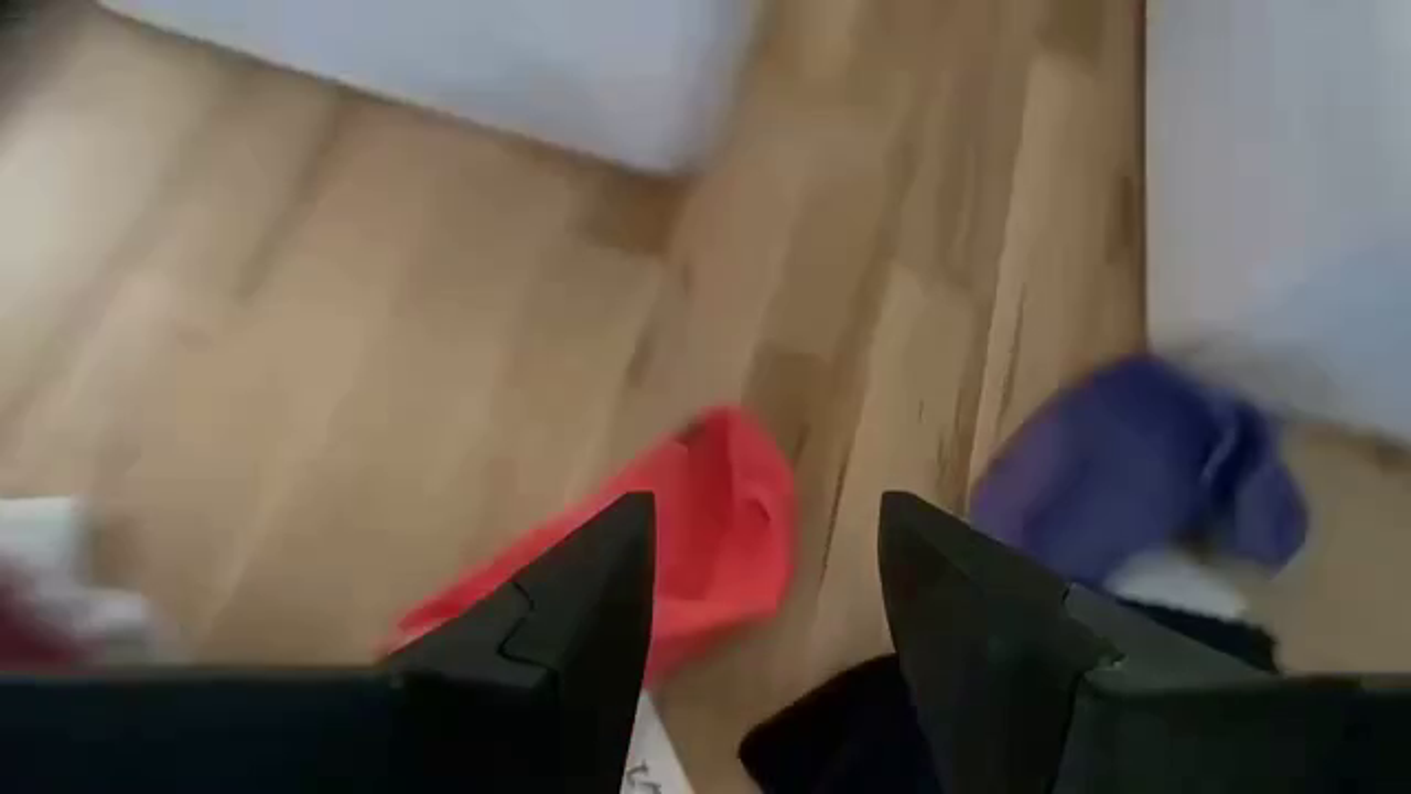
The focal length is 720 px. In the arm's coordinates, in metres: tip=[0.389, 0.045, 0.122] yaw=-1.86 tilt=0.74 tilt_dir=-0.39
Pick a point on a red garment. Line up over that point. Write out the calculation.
Red garment: at (686, 530)
Spot straight below the gripper: (709, 609)
Gap right in the image ≈ -0.006 m
Gap up in the image ≈ 0.025 m
Image right, in the arm's axes = (cos(yaw), sin(yaw)) = (cos(-1.86), sin(-1.86)) = (-0.285, -0.958)
Image up, in the arm's axes = (-sin(yaw), cos(yaw)) = (0.958, -0.285)
Move = gap right × image right + gap up × image up = -0.006 × (-0.285, -0.958) + 0.025 × (0.958, -0.285) = (0.026, -0.001) m
Goal = tip + move = (0.389, 0.045) + (0.026, -0.001) = (0.415, 0.044) m
Distance to move = √(0.026² + (-0.001)²) = 0.026 m
Lined up already (within 0.02 m)? 0.026 ≥ 0.02, so no
